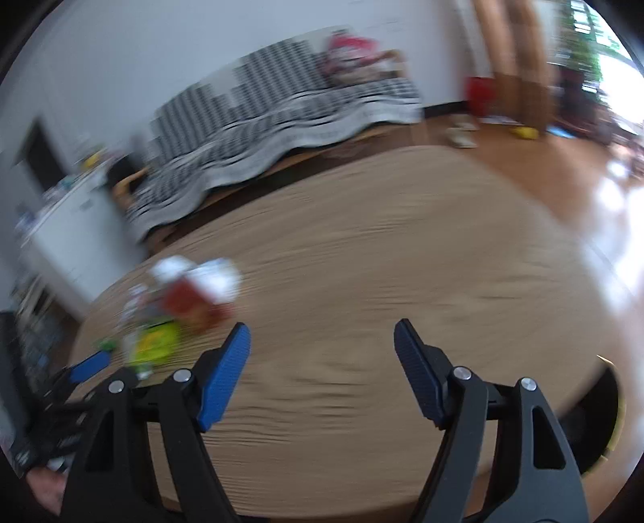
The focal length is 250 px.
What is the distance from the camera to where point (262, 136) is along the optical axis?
0.960 m

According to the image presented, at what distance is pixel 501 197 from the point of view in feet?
0.935

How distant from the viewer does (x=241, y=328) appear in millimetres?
107

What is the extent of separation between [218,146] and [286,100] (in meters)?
0.558

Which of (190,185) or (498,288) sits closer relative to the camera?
(498,288)

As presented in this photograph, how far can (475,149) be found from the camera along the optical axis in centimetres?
116.1

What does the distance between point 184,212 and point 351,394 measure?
1.202m

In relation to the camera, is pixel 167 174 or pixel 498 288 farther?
pixel 167 174

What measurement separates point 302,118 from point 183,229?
4.190 ft

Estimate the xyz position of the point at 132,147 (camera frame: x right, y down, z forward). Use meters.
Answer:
(-1.505, -0.916, 1.350)

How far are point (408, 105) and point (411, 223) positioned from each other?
0.949 meters

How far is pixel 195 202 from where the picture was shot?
3.507 feet

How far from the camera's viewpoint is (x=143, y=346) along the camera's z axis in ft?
0.867

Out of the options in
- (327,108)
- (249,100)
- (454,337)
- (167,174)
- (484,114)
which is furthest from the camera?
(484,114)

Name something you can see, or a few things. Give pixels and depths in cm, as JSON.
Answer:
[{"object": "reddish-brown packet", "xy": [193, 302], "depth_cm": 26.9}]

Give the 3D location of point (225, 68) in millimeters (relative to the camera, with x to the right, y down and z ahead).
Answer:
(-617, -1237, 1108)

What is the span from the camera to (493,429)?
129 millimetres

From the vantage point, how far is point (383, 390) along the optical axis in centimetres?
19.1
